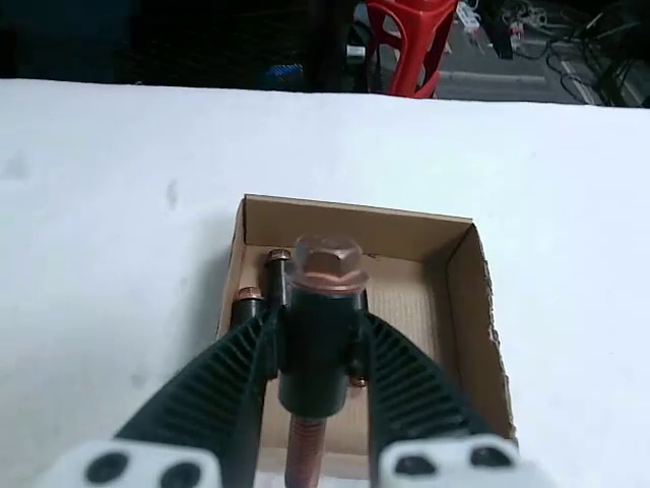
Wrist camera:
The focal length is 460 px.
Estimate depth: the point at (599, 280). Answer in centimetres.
roughly 33.6 centimetres
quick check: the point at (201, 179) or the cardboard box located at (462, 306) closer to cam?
the cardboard box located at (462, 306)
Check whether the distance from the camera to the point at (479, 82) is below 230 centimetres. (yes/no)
yes
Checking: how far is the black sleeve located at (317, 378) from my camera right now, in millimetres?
roughly 122 millimetres
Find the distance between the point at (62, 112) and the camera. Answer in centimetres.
roughly 37.1 centimetres
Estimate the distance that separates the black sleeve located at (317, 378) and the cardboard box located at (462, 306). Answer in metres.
roughly 0.191 metres
